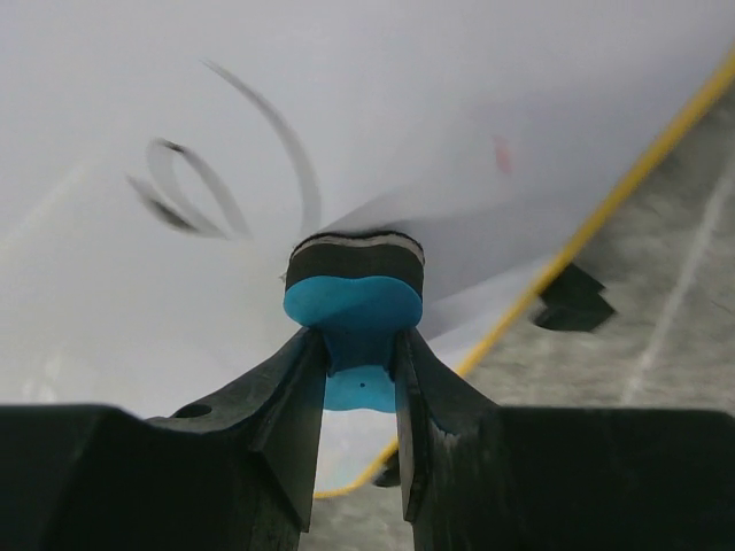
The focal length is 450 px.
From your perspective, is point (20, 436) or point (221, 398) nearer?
point (20, 436)

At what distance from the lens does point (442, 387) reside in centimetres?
8.9

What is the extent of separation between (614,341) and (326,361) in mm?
128

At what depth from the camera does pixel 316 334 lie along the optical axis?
127 mm

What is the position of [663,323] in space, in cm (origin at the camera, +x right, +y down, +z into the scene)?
(11.5, 2.0, 17.9)

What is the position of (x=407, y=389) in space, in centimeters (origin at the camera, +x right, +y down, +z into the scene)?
(0.6, 2.4, 9.2)

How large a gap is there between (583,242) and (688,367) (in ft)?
0.236

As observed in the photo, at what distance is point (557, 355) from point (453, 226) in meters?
0.100

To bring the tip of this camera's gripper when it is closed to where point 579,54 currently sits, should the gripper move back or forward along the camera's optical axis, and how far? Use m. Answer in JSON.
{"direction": "back", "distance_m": 0.025}

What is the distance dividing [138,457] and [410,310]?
9.1 centimetres

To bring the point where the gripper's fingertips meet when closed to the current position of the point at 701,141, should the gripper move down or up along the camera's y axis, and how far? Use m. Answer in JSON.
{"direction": "up", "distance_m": 0.061}

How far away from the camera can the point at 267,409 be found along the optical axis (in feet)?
0.253

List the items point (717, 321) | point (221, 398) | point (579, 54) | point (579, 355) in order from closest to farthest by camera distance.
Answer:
point (221, 398) < point (579, 54) < point (717, 321) < point (579, 355)

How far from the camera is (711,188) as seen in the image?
0.149m

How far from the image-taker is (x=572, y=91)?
0.130m

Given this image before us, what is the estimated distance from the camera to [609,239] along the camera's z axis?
17.0 centimetres

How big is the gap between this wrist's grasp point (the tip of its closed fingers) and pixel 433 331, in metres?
0.045

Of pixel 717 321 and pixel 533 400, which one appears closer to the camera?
pixel 717 321

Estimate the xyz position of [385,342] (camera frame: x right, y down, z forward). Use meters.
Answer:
(0.002, 0.021, 0.134)

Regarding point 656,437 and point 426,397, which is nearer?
point 656,437

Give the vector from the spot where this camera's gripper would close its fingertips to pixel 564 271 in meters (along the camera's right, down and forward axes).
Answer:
(0.080, -0.019, 0.029)

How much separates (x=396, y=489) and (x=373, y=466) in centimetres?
7.9

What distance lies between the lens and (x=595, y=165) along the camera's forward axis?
149mm

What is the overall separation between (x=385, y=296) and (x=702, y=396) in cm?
15.8

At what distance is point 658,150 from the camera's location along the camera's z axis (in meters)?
0.148

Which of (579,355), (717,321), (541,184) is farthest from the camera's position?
(579,355)

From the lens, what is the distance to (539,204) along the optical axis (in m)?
0.152
